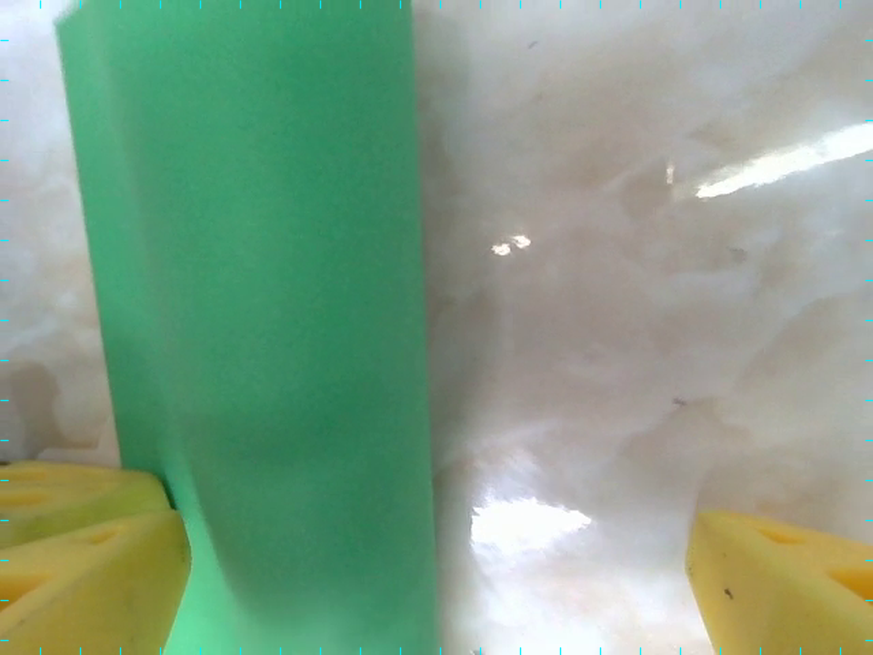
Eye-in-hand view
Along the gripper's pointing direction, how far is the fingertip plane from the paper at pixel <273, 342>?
0.5 cm
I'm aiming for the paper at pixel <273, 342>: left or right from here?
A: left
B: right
A
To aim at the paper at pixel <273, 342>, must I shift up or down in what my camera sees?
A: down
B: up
B
